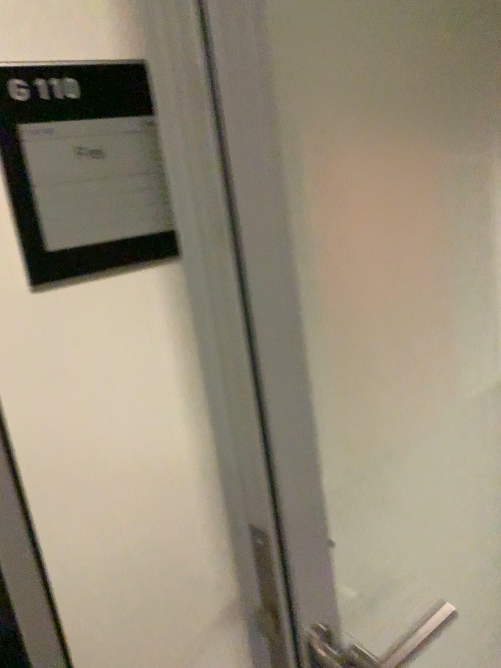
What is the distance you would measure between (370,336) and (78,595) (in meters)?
0.55

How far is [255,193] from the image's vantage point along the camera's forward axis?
54 cm

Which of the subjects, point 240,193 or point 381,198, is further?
point 381,198

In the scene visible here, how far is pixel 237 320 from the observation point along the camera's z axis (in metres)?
0.57

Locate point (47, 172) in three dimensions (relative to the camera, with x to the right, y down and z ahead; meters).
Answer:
(-0.20, -0.16, 0.57)

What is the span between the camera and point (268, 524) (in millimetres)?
623

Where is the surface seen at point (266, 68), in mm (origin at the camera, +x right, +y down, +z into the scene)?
(17, -262, 569)

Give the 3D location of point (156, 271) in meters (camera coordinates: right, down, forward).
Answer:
(-0.11, -0.06, 0.66)

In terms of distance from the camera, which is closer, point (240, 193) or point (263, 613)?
point (240, 193)

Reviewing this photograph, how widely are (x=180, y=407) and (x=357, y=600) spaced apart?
54 cm

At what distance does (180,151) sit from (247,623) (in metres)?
0.60

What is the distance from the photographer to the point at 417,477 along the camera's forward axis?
100cm

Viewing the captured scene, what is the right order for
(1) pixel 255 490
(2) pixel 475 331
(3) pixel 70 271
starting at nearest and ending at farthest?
(3) pixel 70 271 → (1) pixel 255 490 → (2) pixel 475 331

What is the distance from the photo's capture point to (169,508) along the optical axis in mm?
700

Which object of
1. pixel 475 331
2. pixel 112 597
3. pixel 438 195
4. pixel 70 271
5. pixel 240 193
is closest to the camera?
pixel 240 193

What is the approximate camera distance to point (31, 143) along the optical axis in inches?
22.0

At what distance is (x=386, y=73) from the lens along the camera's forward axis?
2.74 feet

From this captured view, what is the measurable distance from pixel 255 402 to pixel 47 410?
225 mm

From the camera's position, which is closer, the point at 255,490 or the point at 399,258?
the point at 255,490

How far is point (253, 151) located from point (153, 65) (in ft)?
0.46

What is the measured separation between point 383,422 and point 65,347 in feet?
1.84

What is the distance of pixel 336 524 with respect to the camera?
0.92 meters

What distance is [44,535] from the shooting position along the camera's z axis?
610 millimetres
